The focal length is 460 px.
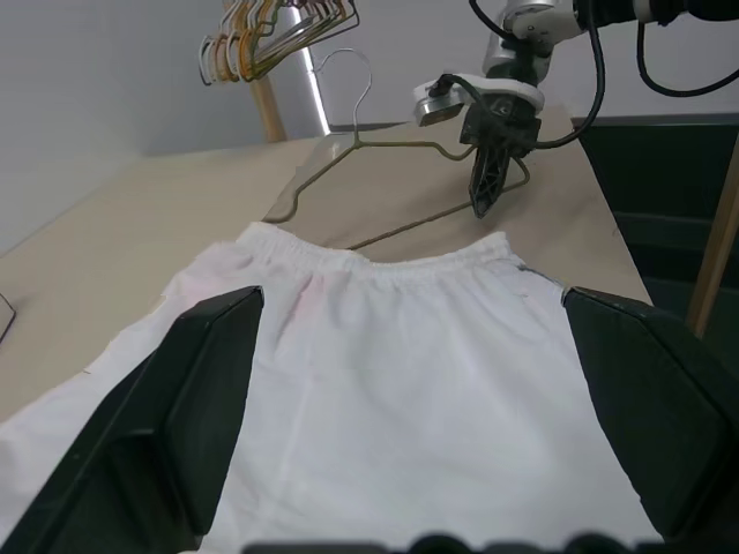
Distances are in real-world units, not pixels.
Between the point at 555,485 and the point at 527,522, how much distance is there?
0.081 ft

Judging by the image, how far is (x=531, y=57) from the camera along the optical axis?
38.6 cm

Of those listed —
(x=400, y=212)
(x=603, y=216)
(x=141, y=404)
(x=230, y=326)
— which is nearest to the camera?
(x=141, y=404)

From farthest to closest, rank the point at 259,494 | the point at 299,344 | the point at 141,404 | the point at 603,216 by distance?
the point at 603,216 > the point at 299,344 > the point at 259,494 > the point at 141,404

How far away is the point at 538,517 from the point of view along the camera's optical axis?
21.4 centimetres

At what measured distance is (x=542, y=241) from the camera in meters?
0.404

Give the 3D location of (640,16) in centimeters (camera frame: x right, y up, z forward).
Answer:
(19.9, 18.7, 32.1)

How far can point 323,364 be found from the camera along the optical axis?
1.040 feet

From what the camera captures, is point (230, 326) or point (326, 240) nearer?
point (230, 326)

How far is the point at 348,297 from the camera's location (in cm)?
37.4

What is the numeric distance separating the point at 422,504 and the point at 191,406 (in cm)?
19.9

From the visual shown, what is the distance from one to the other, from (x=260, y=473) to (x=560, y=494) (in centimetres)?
16.0

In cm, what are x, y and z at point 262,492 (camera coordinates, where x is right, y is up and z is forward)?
(-5.6, -11.9, 24.8)

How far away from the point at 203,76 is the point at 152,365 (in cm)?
74.1

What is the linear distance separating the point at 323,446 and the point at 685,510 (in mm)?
222

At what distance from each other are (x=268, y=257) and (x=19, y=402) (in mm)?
238

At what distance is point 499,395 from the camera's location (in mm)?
273

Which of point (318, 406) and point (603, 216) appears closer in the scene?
point (318, 406)

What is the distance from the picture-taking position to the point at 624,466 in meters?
0.082

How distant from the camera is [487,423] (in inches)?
10.24

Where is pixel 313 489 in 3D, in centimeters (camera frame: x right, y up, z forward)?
(-2.8, -11.6, 24.5)

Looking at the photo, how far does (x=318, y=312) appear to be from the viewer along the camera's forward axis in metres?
0.365

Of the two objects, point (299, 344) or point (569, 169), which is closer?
point (299, 344)
